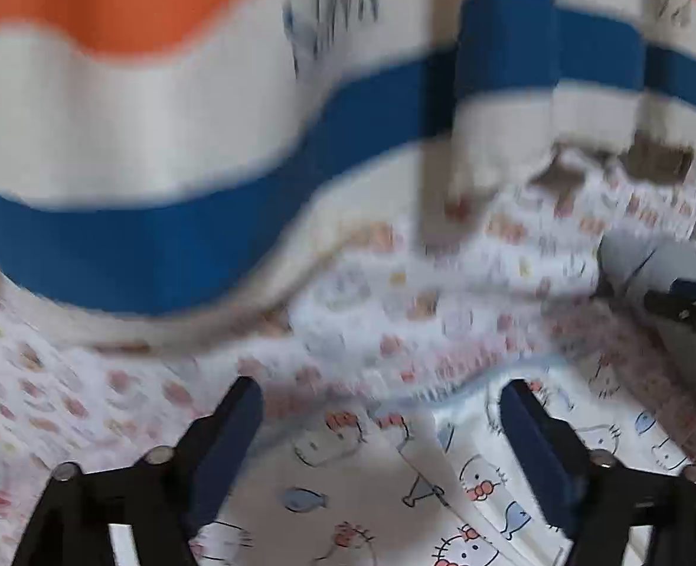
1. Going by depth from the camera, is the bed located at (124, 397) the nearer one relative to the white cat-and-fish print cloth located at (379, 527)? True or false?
false
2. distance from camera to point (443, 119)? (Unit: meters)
0.228
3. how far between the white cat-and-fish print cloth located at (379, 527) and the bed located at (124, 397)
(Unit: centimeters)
25.8
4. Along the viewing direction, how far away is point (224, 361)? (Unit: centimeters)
29.2
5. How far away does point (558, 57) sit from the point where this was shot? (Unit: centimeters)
14.7
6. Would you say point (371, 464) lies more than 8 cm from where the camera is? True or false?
true
